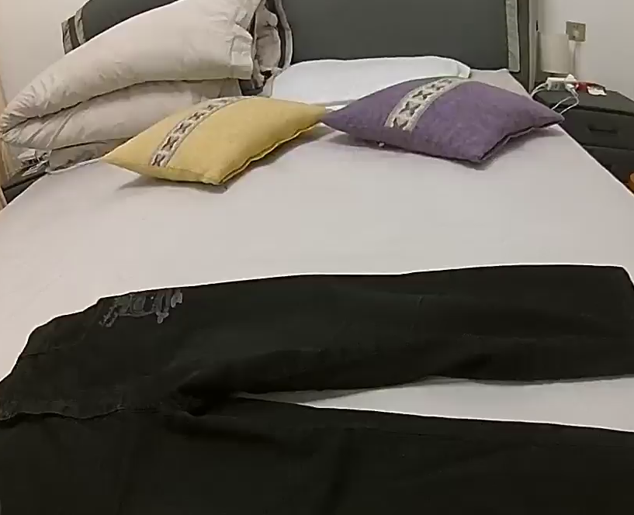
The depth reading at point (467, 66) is 1838 mm.
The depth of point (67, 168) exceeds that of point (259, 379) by 1217 mm.
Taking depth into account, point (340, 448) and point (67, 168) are 1694 mm apart.
